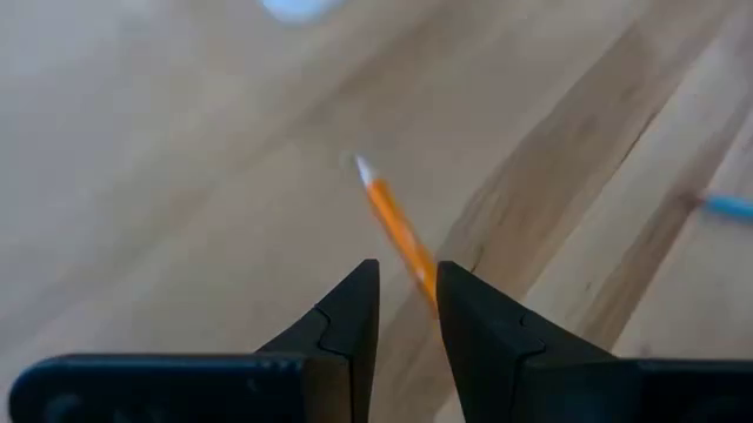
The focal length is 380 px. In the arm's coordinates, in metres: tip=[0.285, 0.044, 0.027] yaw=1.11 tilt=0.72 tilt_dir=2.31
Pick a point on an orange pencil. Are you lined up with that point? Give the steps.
Orange pencil: at (394, 229)
Going straight down, the gripper lands at: (381, 293)
Error right in the picture: about 0.005 m
Error up in the picture: about 0.025 m
Picture right, in the arm's axes = (cos(yaw), sin(yaw)) = (cos(1.11), sin(1.11)) = (0.445, 0.896)
Picture up, in the arm's axes = (-sin(yaw), cos(yaw)) = (-0.896, 0.445)
Move = error right * picture right + error up * picture up = 0.005 * (0.445, 0.896) + 0.025 * (-0.896, 0.445) = (-0.020, 0.016) m
New position = tip + move = (0.285, 0.044) + (-0.020, 0.016) = (0.265, 0.060) m
Length of the move = sqrt((-0.020)^2 + 0.016^2) = 0.026 m
Lined up (within 0.02 m)? 0.026 >= 0.02, so no
